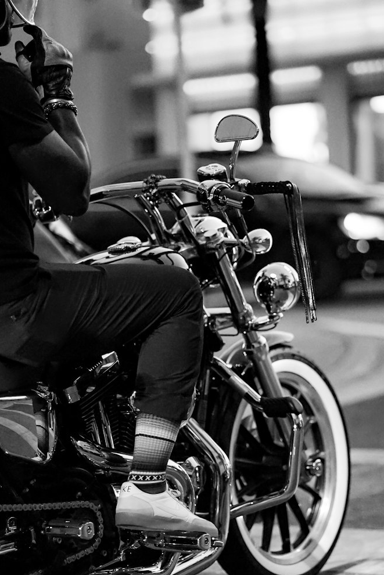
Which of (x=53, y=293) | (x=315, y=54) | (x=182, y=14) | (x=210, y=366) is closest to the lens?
(x=53, y=293)

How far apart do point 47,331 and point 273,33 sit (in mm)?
22823

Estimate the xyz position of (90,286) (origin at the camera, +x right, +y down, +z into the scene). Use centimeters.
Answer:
(-27, 0, 394)

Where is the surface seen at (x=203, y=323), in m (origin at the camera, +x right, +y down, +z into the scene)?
(0.03, 0.10, 4.18)

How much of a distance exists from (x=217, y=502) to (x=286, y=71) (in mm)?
23164

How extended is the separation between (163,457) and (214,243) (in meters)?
0.76

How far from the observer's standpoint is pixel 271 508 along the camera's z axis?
492cm

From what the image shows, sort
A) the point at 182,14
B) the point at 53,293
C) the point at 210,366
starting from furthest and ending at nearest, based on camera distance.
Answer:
1. the point at 182,14
2. the point at 210,366
3. the point at 53,293

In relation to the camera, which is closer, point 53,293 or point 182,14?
point 53,293

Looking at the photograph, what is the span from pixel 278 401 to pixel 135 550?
0.74m

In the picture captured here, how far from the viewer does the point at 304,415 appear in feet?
16.0

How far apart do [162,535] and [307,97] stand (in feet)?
76.8

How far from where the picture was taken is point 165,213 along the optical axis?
4.62 m

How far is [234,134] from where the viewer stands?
436cm

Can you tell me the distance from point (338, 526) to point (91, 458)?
1293mm

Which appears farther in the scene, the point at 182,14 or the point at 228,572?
the point at 182,14

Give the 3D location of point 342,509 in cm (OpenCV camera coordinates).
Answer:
(52, 77, 507)

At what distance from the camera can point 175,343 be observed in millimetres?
4053

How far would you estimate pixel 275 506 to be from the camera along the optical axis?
4852mm

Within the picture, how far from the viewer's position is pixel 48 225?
6.25 meters

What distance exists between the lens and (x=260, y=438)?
15.9 ft

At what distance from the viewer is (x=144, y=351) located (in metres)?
4.05

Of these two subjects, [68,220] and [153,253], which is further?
[68,220]
